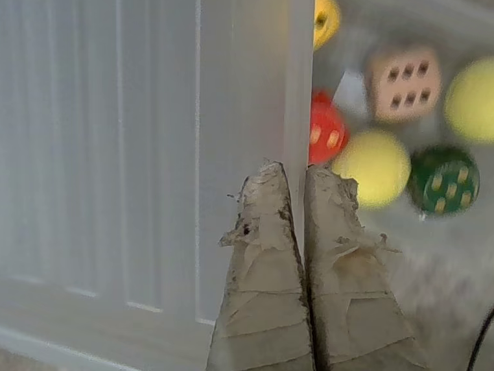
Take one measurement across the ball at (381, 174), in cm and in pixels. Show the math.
True span ≈ 6.4 cm
Edge pixels: (351, 137), (398, 196)
Span in the image = √((398 − 351)² + (196 − 137)²) = 75 px
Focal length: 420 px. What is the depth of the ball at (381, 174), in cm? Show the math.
Distance from the camera = focal length × true span ÷ span in the image = 420 × 6.4 ÷ 75 = 35.8 cm
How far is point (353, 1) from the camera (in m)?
0.34
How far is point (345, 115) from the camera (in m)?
0.38
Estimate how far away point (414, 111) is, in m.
0.34
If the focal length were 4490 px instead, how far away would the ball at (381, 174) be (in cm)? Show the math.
Distance from the camera = focal length × true span ÷ span in the image = 4490 × 6.4 ÷ 75 = 383.1 cm
